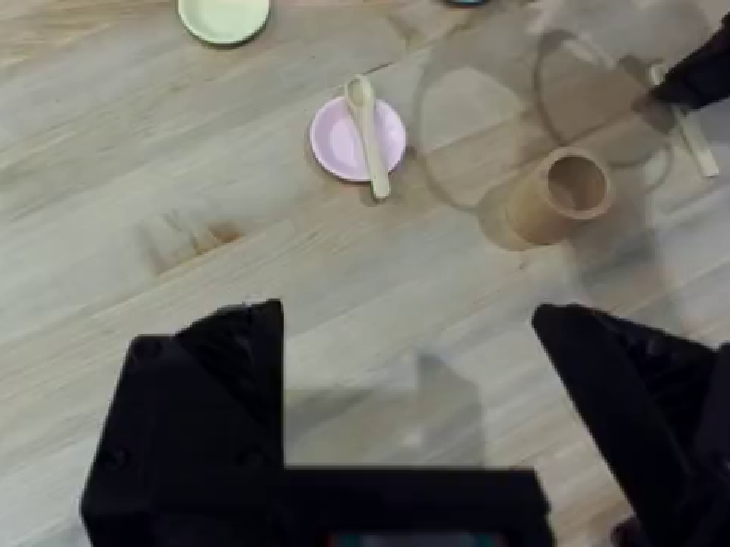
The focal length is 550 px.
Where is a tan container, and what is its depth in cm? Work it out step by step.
Pixel: (561, 196)
Endpoints: (539, 166), (576, 227)
Size in the image = √((576 − 539)² + (227 − 166)²) = 71 px
Real size ≈ 5.2 cm
Distance = focal length × real size / size in the image = 550 × 5.2 / 71 = 40.3 cm
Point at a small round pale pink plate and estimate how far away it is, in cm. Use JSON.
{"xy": [336, 139], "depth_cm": 46.7}
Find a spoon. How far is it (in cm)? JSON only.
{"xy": [359, 91], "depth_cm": 46.4}
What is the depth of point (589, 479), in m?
0.409
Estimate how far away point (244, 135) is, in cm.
47.0
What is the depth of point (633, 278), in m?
0.448
